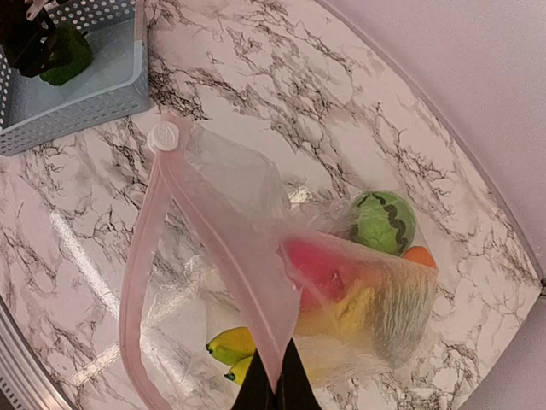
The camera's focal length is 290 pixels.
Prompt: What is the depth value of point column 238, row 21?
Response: 402 mm, roughly.

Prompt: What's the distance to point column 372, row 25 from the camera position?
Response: 398 mm.

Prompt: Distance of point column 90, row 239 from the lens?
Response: Somewhere near 336 mm.

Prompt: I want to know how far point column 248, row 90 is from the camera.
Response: Looks like 382 mm.

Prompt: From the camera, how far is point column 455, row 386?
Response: It's roughly 332 mm from the lens.

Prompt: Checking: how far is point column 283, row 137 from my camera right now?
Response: Approximately 373 mm.

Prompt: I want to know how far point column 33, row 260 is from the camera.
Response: The camera is 324 mm from point column 33, row 260.

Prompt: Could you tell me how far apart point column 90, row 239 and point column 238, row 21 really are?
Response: Somewhere around 387 mm.

